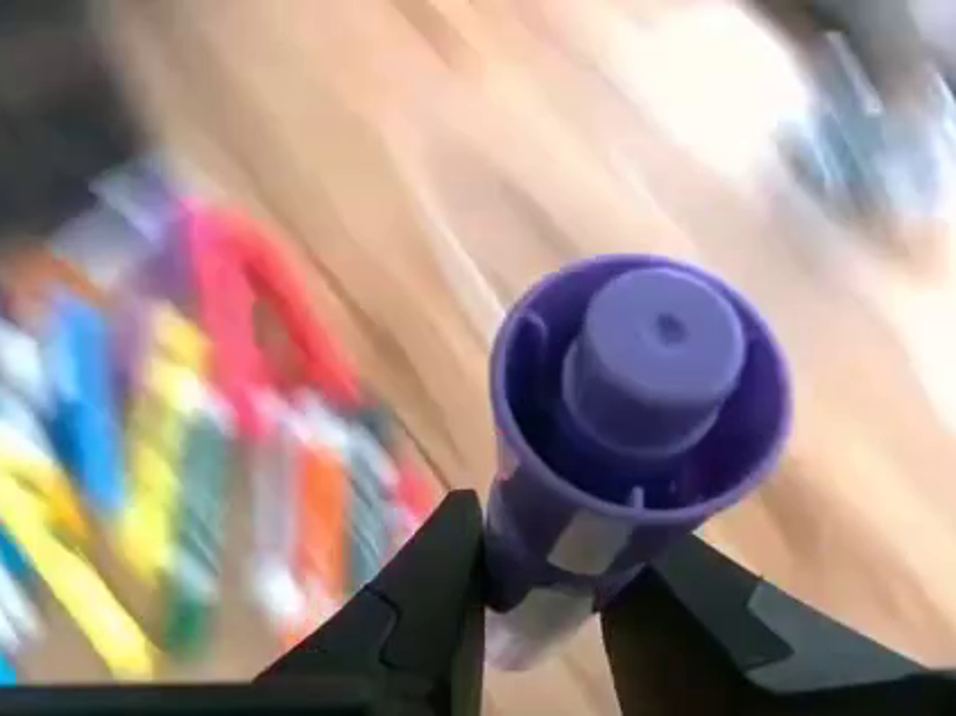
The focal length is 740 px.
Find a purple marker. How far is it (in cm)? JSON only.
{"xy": [639, 372], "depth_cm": 5.3}
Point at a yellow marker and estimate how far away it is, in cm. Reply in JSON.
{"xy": [5, 476], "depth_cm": 31.5}
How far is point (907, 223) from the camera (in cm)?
40.1
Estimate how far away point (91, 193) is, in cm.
39.3
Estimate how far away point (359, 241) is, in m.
0.399
